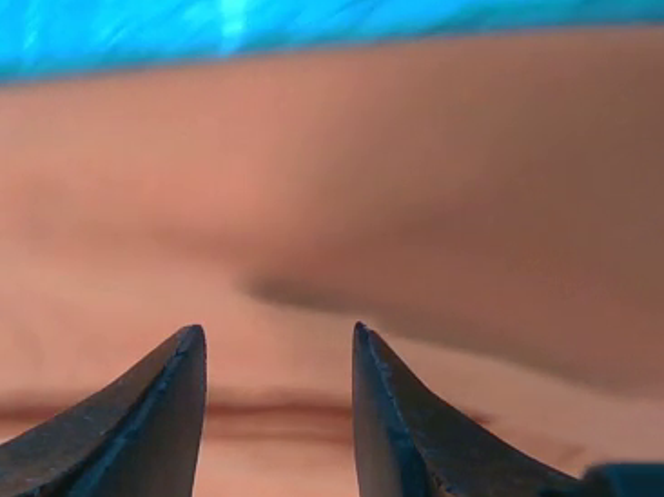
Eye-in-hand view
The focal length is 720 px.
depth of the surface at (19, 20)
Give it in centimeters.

Looks like 15 cm.

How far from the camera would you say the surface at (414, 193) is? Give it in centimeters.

Roughly 16 cm.

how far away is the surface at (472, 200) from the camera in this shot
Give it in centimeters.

It's 16 cm away.

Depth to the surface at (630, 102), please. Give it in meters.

It's about 0.14 m away.

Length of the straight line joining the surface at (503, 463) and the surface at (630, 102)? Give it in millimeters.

Approximately 91 mm.

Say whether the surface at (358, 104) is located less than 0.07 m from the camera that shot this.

no

